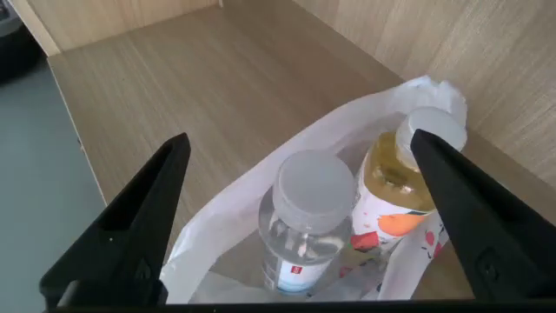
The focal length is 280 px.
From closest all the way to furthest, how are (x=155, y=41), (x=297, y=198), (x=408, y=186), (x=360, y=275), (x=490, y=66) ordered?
(x=297, y=198) → (x=408, y=186) → (x=360, y=275) → (x=490, y=66) → (x=155, y=41)

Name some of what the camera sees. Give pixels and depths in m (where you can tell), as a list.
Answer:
- juice bottle (401, 177): 0.198 m
- clear bottle (304, 221)

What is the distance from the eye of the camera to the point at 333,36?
0.535 meters

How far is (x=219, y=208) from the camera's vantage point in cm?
24.2

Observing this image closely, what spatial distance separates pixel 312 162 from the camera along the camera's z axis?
142 millimetres

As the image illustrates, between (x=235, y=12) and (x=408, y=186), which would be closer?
(x=408, y=186)

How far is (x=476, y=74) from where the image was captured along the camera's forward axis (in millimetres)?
362

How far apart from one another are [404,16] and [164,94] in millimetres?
379

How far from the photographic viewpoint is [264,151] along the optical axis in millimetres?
384

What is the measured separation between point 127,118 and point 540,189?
56.6 cm

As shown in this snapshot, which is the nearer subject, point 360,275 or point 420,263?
point 420,263

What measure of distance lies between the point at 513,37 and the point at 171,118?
44.2 cm

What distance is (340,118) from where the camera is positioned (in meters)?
0.317

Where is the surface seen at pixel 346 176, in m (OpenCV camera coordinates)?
(0.034, 0.010, 0.138)

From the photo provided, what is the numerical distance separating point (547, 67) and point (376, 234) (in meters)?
0.269

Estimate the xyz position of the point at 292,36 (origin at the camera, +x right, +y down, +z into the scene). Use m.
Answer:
(0.030, -0.231, 0.542)

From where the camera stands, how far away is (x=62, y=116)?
1303mm

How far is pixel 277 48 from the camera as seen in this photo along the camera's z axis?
0.520 meters
